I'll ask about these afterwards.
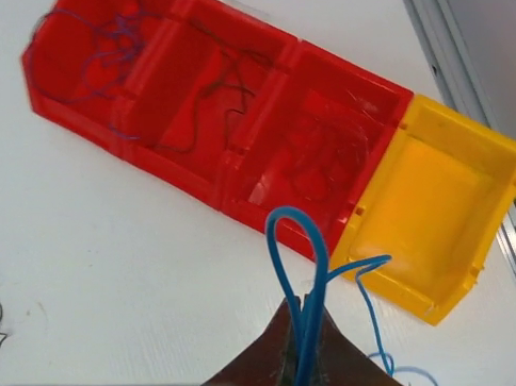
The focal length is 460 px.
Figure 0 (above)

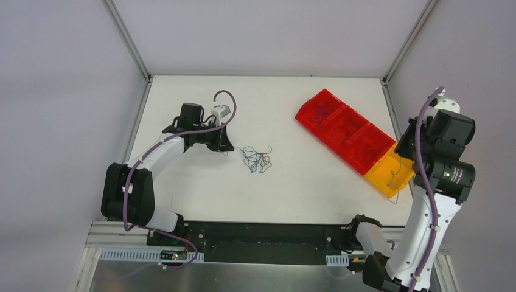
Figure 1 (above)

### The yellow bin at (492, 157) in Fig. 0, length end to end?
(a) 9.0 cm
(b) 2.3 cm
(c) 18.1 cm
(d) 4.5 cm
(c) 18.1 cm

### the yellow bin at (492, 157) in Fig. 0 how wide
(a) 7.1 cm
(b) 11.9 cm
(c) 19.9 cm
(b) 11.9 cm

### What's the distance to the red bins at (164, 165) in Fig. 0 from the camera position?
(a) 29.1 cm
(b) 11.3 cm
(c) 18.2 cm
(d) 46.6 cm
(d) 46.6 cm

